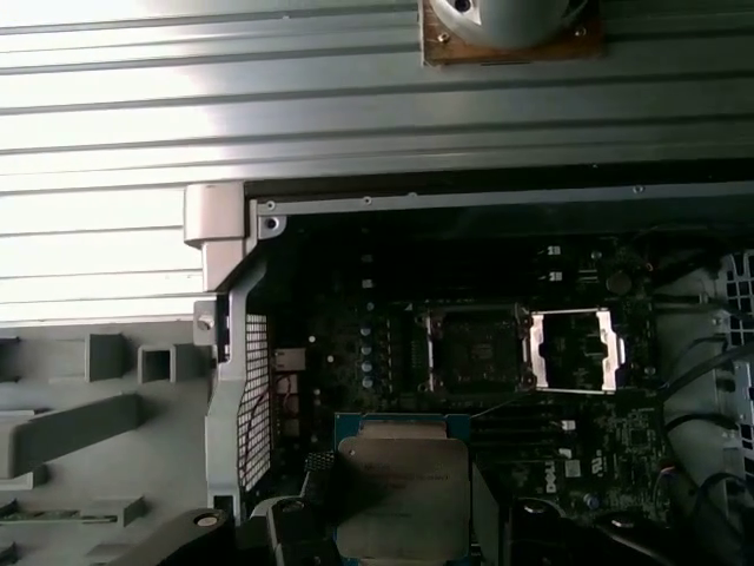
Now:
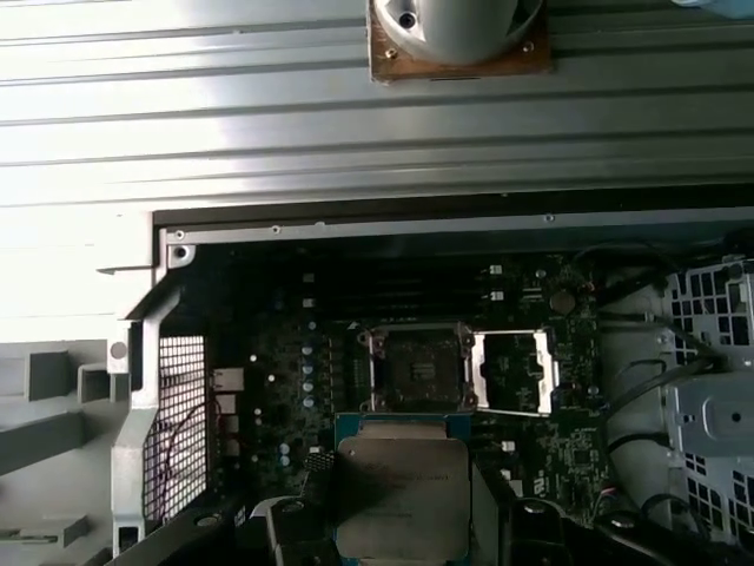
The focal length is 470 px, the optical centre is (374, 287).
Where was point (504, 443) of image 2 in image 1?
[565, 422]
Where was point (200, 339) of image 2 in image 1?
[265, 318]
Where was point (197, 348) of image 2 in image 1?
[263, 327]
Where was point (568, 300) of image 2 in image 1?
[624, 281]
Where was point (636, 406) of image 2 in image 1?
[692, 387]
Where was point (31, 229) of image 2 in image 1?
[83, 213]
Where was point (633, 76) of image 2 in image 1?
[684, 59]
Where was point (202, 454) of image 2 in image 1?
[267, 433]
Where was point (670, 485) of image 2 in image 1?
[726, 465]
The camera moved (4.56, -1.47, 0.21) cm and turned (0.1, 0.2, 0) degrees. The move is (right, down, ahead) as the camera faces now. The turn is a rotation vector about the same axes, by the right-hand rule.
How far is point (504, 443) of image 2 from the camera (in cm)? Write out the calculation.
In image 1: (565, 422)
Lens distortion: small
Corrected for the turn = (565, 422) rotated by (-0.1, -0.2, 0) degrees = (563, 423)
Parallax in x = 563 - 504 = 59 px
Pixels from centre = 563 - 374 = 189 px
Depth = (focal length * move right - pixels from centre * move ahead) / parallax = (470 * 4.56 - 189 * 0.21) / 59 = (2143.2 - 39.69) / 59 = 2103.51 / 59 = 35.7 cm
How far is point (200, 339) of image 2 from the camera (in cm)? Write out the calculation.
In image 1: (265, 318)
Lens distortion: small
Corrected for the turn = (265, 318) rotated by (-0.1, -0.2, 0) degrees = (263, 319)
Parallax in x = 263 - 200 = 63 px
Pixels from centre = 263 - 374 = -111 px
Depth = (focal length * move right - pixels from centre * move ahead) / parallax = (470 * 4.56 - (-111) * 0.21) / 63 = (2143.2 - (-23.31)) / 63 = 2166.51 / 63 = 34.4 cm
